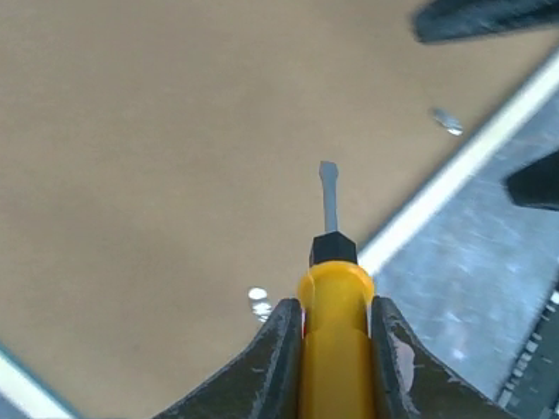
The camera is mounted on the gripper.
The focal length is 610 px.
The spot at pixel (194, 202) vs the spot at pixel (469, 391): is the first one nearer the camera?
no
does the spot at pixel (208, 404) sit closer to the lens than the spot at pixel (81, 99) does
yes
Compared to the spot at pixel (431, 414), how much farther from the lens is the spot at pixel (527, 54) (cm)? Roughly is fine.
Close to 34 cm.
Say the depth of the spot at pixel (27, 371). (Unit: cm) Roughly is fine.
Roughly 35 cm from the viewpoint.
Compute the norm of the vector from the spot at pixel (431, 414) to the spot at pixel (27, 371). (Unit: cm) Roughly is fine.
It comes to 33 cm.
